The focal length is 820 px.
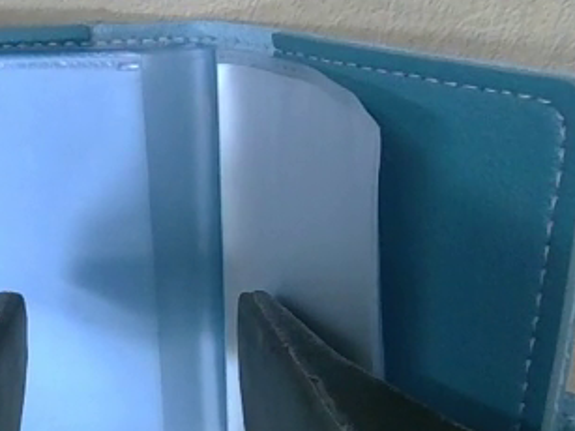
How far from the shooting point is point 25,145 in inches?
6.07

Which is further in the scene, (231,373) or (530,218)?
(231,373)

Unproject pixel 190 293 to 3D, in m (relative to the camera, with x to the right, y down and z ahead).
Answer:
(-0.020, 0.016, 0.163)

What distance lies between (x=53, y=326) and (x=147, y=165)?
0.042 m

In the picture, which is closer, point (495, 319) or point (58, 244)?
point (495, 319)

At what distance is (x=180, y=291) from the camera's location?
0.163m

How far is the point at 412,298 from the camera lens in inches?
5.74

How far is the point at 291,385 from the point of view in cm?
10.1

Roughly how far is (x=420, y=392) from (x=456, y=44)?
6.1cm

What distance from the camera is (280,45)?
14.9 centimetres

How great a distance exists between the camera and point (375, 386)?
0.101 metres

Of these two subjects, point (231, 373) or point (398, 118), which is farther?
point (231, 373)

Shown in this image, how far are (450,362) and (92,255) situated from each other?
2.77 inches

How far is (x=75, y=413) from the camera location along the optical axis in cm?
17.4

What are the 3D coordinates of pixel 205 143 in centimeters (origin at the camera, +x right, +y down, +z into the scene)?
(-1.6, -1.4, 15.4)

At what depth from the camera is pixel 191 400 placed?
17.2cm

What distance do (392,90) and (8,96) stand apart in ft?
0.234

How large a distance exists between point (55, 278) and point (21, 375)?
0.033 m

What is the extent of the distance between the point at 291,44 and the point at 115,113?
0.035m

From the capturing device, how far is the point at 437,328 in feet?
0.476

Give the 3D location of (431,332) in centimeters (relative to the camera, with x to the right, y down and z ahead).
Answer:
(2.4, 2.0, 14.6)
